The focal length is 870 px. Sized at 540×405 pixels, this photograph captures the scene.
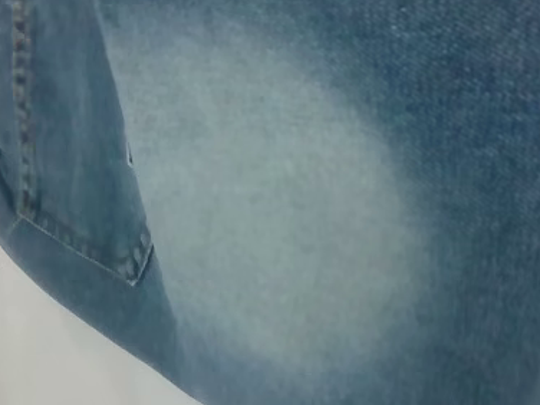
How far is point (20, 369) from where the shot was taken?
47.5 cm

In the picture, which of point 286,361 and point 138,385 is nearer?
point 286,361

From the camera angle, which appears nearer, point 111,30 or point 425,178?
point 425,178

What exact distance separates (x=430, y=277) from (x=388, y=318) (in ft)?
0.054

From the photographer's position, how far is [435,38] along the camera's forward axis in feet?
0.644

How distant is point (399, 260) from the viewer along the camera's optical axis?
0.693 ft

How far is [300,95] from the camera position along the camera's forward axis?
0.229m

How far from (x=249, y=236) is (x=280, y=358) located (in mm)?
36

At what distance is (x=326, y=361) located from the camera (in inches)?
9.14

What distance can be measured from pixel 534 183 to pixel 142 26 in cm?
13.3

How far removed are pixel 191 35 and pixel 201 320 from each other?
8.9cm

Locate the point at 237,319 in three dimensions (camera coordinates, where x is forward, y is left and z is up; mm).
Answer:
(260, 10, -35)

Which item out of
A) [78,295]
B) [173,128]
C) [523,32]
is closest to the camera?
[523,32]

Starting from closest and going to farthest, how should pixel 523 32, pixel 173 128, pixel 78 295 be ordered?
pixel 523 32
pixel 173 128
pixel 78 295

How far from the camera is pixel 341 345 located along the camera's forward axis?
0.227 m

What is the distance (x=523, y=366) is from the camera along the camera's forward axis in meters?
0.194

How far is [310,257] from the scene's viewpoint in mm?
234

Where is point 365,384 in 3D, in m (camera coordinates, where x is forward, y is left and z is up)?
(0.223, -0.025, -0.047)

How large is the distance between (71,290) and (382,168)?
8.44 inches

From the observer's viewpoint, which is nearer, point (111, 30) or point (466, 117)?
point (466, 117)

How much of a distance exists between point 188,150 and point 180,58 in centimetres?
2.7

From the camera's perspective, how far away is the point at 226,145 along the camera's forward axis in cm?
25.4

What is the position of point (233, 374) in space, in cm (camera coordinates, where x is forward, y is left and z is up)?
(26.8, 1.1, -5.3)
